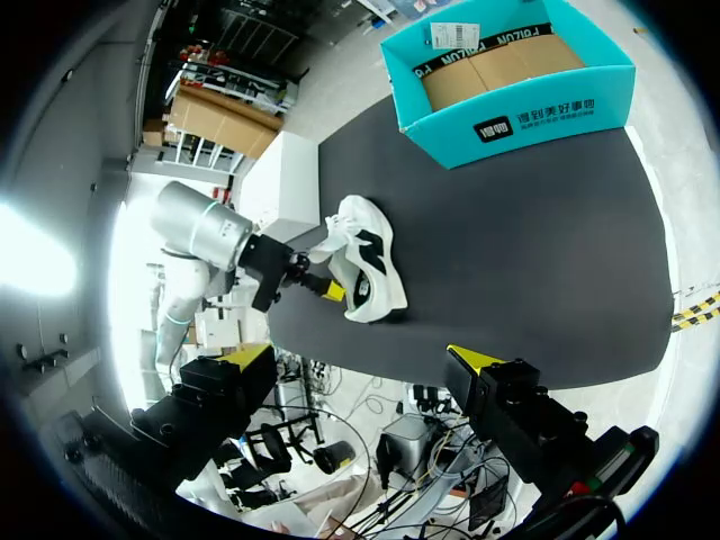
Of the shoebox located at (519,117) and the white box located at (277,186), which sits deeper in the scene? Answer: The white box is more distant.
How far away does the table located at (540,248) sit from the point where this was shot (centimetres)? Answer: Somewhere near 29.5cm.
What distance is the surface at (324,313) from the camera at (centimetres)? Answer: Close to 65.4cm.
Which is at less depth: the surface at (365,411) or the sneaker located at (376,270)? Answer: Looks like the sneaker located at (376,270).
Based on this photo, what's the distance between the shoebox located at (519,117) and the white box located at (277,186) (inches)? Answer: Just about 23.2in.
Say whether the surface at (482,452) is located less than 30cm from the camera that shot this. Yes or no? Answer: no
